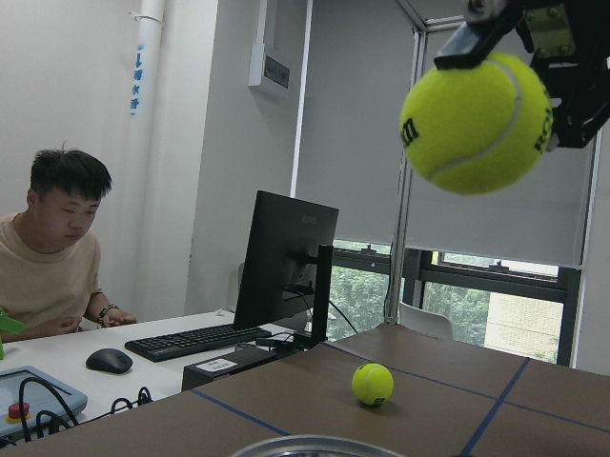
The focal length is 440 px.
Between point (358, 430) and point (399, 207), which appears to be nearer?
point (358, 430)

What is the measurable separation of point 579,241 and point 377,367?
184.2 cm

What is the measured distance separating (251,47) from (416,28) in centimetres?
141.5

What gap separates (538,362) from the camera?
3.628 ft

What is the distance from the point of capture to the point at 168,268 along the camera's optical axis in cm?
230.9

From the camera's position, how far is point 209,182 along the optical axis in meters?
2.31

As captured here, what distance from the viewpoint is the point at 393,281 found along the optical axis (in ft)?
4.35

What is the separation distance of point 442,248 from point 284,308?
152.4 cm

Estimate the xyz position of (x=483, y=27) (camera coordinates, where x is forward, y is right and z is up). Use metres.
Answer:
(0.295, 0.119, 0.136)

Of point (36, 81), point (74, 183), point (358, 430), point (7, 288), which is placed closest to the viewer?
point (358, 430)

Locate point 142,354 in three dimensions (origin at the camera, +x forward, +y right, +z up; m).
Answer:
(1.126, -0.414, -0.317)

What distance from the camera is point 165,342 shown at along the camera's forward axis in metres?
1.21

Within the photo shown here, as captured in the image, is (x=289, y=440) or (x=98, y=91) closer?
(x=289, y=440)

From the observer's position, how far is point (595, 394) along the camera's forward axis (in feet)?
2.98

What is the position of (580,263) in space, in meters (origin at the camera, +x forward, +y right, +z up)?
(2.112, 1.320, -0.158)

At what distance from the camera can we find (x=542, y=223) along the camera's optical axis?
220.6 cm

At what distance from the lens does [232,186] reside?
2461mm

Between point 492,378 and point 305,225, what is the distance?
572mm

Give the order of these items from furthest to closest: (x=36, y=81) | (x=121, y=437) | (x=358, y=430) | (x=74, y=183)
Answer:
(x=36, y=81)
(x=74, y=183)
(x=358, y=430)
(x=121, y=437)

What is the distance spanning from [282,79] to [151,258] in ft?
4.22

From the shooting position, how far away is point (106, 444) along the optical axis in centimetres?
52.6

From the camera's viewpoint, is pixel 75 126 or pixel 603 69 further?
pixel 75 126

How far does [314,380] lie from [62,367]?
598 mm
